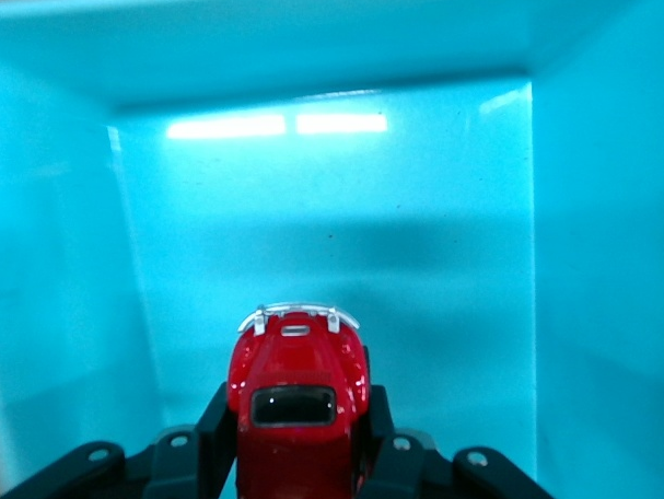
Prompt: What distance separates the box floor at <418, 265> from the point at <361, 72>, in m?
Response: approx. 0.102 m

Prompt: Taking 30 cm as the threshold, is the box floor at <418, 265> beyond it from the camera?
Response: no

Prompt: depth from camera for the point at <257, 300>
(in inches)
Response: approx. 9.1 in

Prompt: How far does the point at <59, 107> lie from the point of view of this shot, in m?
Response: approx. 0.178 m

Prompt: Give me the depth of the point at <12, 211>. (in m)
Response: approx. 0.153 m

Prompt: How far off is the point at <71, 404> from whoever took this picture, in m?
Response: approx. 0.175 m

